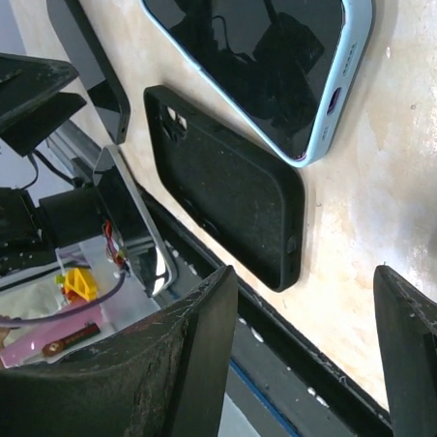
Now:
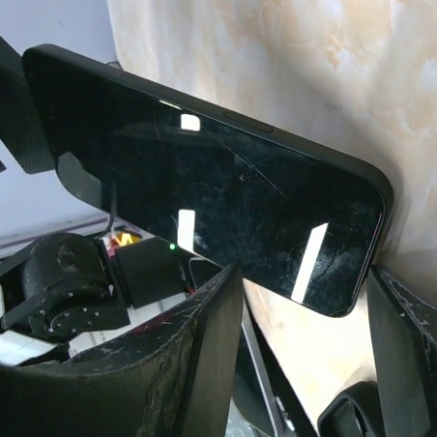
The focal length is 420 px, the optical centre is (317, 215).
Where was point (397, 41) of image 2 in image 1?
out of view
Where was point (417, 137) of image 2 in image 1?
out of view
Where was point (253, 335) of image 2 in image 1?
[139, 197]
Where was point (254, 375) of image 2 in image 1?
[146, 230]
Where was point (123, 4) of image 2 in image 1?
[30, 28]
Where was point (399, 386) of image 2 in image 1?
on the gripper
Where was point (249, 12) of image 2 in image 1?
out of view
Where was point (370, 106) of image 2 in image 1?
out of view
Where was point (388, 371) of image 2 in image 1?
on the gripper
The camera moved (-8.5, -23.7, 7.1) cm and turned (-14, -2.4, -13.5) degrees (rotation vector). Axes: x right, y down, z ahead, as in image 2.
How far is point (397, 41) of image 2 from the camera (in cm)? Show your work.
In image 1: out of view, so can't triangulate
Depth by eye ≈ 11.0 cm
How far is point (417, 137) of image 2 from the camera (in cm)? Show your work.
In image 1: out of view, so can't triangulate
Depth by eye ≈ 11.4 cm
